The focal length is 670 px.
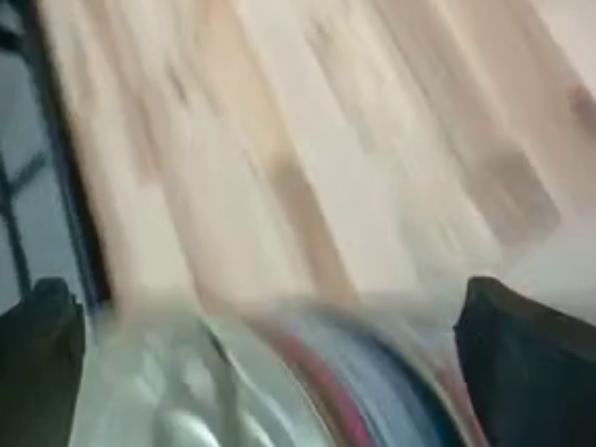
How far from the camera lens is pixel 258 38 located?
51.5cm

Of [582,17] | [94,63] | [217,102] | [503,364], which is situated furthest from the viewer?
[94,63]

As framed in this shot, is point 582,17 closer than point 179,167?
Yes

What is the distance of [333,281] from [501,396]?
0.362 metres

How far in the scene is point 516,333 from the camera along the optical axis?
0.092 meters

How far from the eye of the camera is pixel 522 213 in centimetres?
39.1

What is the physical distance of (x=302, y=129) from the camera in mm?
484

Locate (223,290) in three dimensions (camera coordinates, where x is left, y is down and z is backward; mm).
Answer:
(59, 51, -516)

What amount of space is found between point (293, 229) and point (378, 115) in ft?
0.326

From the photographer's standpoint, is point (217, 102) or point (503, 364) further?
point (217, 102)

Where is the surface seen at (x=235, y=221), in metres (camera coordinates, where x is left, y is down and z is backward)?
(0.049, -0.002, -0.515)

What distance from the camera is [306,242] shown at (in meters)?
0.475

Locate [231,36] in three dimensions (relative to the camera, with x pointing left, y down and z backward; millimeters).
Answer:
(54, -150, -534)

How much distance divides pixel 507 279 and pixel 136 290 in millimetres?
335

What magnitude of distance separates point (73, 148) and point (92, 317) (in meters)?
0.176

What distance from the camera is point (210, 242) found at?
0.528 metres

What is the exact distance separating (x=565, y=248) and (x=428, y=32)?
0.172m

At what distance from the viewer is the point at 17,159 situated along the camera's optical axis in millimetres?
2313

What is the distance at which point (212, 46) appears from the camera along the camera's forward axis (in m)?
0.544

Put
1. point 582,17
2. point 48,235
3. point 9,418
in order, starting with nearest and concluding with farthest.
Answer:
point 9,418, point 582,17, point 48,235

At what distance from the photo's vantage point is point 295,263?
478mm

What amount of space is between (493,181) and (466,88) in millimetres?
60
